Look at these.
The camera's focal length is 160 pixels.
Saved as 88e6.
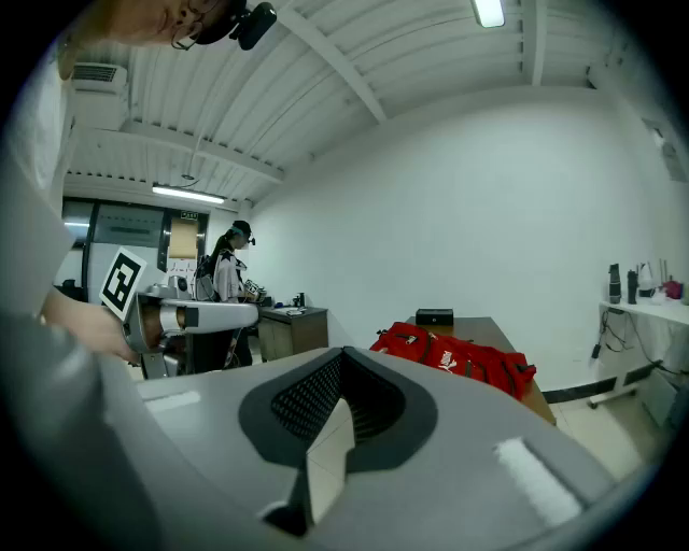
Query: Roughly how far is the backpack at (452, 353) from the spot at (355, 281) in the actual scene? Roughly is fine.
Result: 118 cm
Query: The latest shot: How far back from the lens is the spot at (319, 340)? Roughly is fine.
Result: 168 cm
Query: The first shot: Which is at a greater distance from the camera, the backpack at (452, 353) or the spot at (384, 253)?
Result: the spot at (384, 253)
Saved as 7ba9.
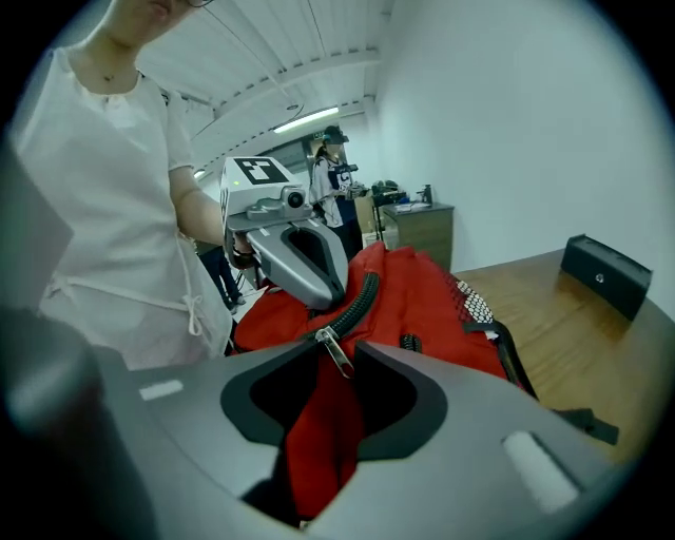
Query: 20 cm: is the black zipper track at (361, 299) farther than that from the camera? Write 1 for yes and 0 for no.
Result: 0
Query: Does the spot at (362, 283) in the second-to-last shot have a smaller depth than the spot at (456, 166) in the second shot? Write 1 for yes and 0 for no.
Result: 0
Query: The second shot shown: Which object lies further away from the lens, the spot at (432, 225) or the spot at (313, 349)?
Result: the spot at (432, 225)
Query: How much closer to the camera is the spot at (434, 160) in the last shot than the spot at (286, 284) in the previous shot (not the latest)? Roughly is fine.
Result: 111 cm
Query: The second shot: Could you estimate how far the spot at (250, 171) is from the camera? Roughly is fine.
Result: 14 cm
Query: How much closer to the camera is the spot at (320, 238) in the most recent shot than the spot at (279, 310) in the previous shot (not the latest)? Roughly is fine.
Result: 156 cm
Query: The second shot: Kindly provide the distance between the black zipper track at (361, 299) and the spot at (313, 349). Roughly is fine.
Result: 5 cm
